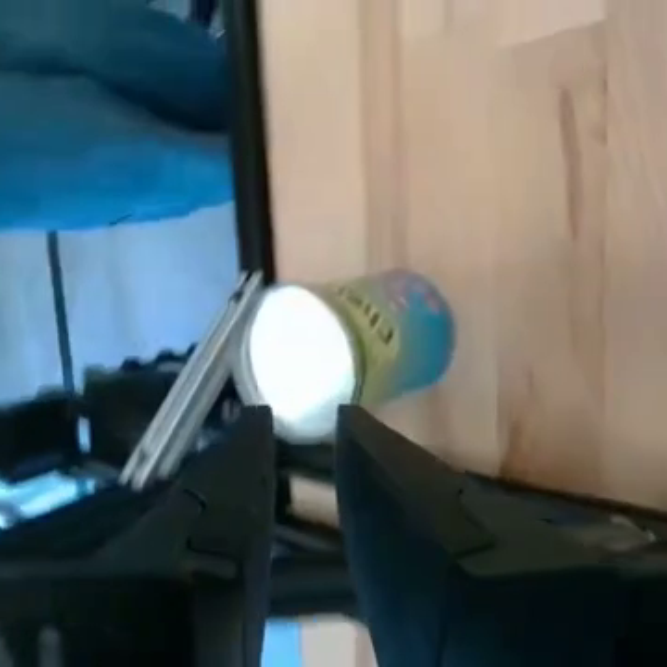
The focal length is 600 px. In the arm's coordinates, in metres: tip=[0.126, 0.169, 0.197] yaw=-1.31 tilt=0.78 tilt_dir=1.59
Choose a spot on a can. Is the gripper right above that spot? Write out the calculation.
Can: at (345, 341)
Going straight down, the gripper lands at: (614, 309)
Offset right in the image ≈ -0.076 m
Offset up in the image ≈ -0.012 m
Image right, in the arm's axes = (cos(yaw), sin(yaw)) = (cos(-1.31), sin(-1.31)) = (0.258, -0.966)
Image up, in the arm's axes = (-sin(yaw), cos(yaw)) = (0.966, 0.258)
Move = offset right × image right + offset up × image up = -0.076 × (0.258, -0.966) + (-0.012) × (0.966, 0.258) = (-0.031, 0.070) m
Goal = tip + move = (0.126, 0.169) + (-0.031, 0.070) = (0.095, 0.239) m
Length of the move = √((-0.031)² + 0.070²) = 0.077 m
Lined up (within 0.02 m)? 0.077 ≥ 0.02, so no
